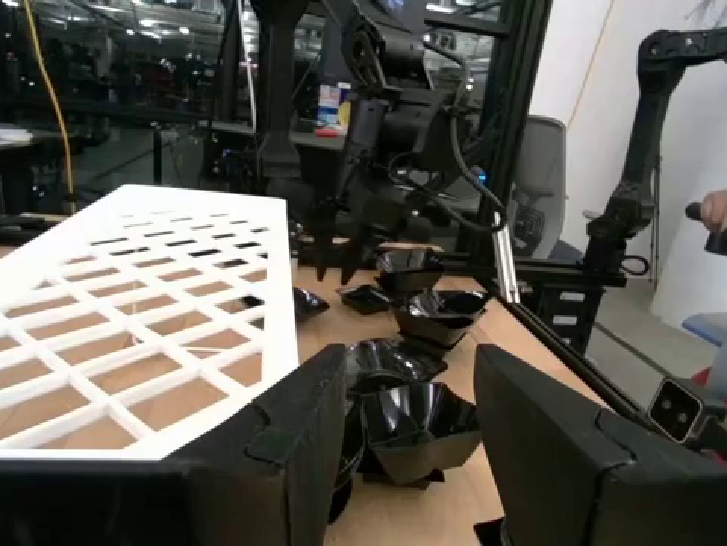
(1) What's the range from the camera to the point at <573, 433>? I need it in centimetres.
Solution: Somewhere near 6.6 centimetres.
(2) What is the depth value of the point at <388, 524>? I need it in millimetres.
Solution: I'd estimate 295 millimetres.
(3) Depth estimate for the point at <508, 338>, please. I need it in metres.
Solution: Somewhere near 0.616 metres.
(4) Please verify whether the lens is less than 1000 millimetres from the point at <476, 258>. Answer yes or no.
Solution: yes
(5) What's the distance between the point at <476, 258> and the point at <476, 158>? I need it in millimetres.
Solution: They're about 165 millimetres apart.
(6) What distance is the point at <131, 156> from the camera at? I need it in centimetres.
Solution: The point at <131, 156> sits about 353.8 centimetres away.
